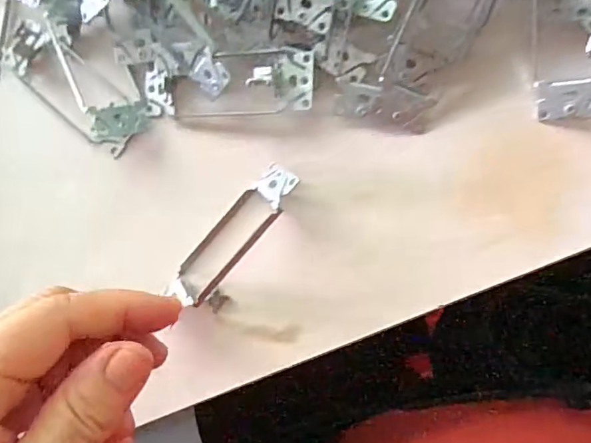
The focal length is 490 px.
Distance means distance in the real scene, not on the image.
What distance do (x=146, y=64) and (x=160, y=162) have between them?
0.06m

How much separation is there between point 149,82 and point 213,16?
0.06 meters

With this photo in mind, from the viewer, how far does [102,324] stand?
0.18 meters

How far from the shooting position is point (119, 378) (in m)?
0.17

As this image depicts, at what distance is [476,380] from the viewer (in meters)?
0.36

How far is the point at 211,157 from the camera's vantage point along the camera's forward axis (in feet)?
0.97

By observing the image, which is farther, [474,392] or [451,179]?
[474,392]

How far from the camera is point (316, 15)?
0.27 meters

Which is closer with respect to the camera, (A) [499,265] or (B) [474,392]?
(A) [499,265]

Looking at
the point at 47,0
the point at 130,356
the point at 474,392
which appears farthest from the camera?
the point at 474,392

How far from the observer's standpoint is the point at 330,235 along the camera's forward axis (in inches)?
10.86

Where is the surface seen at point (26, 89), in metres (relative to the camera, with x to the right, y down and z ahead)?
(-0.172, -0.084, 0.315)

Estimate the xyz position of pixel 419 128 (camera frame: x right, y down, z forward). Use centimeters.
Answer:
(6.9, -5.2, 27.5)

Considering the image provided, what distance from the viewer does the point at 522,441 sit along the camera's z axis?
1.094 ft

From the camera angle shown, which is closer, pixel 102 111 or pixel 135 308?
pixel 135 308

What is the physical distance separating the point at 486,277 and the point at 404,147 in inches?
3.29

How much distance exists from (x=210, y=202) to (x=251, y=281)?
0.05 meters

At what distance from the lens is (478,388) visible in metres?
0.36

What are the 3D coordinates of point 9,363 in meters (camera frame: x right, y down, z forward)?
(-0.092, 0.046, 0.159)

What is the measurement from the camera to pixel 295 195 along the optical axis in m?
0.28

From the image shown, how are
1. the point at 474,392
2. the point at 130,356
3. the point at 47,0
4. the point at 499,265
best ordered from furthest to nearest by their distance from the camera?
the point at 474,392
the point at 47,0
the point at 499,265
the point at 130,356

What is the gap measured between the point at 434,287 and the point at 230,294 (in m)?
0.12

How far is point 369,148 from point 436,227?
58 millimetres
